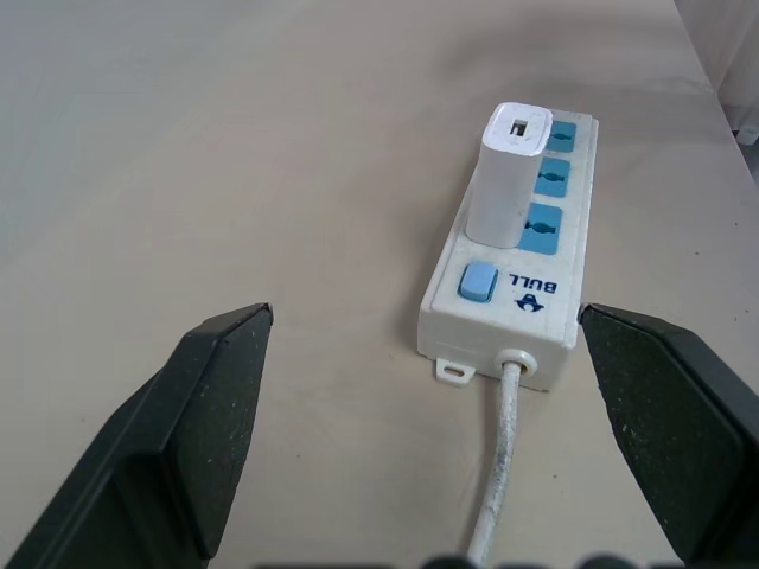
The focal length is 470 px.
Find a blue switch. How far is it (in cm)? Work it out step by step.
Position in the image: (474, 283)
Endpoints: (462, 277), (494, 285)
Span in the image = sqrt((494 - 462)^2 + (285 - 277)^2) = 33 px
Actual span ≈ 1.2 cm
Distance = focal length * actual span / span in the image = 470 * 1.2 / 33 = 17.1 cm
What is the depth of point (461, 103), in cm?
32.9
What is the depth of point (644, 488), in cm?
7.8
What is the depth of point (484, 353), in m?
0.177
